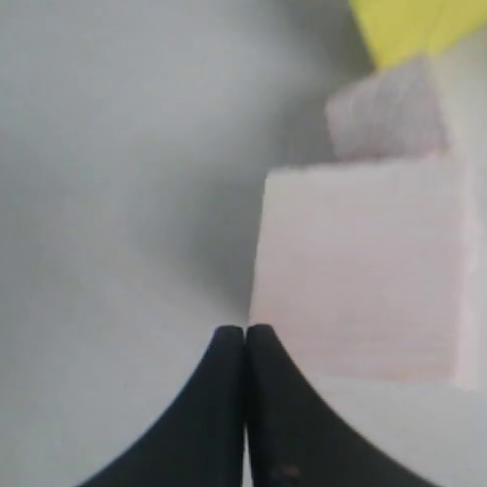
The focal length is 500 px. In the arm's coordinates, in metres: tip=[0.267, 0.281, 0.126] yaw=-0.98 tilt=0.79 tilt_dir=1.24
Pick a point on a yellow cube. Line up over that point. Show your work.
Yellow cube: at (401, 29)
Spot straight below the gripper: (347, 362)
Offset right in the picture ≈ 0.019 m
Offset up in the picture ≈ 0.162 m
Picture right, in the arm's axes = (cos(yaw), sin(yaw)) = (cos(-0.98), sin(-0.98)) = (0.557, -0.830)
Picture up, in the arm's axes = (-sin(yaw), cos(yaw)) = (0.830, 0.557)
Move = offset right × picture right + offset up × picture up = 0.019 × (0.557, -0.830) + 0.162 × (0.830, 0.557) = (0.145, 0.074) m
New position = tip + move = (0.267, 0.281) + (0.145, 0.074) = (0.412, 0.355) m
Length of the move = √(0.145² + 0.074²) = 0.163 m
Lined up before the move (within 0.02 m)? 0.163 ≥ 0.02, so no
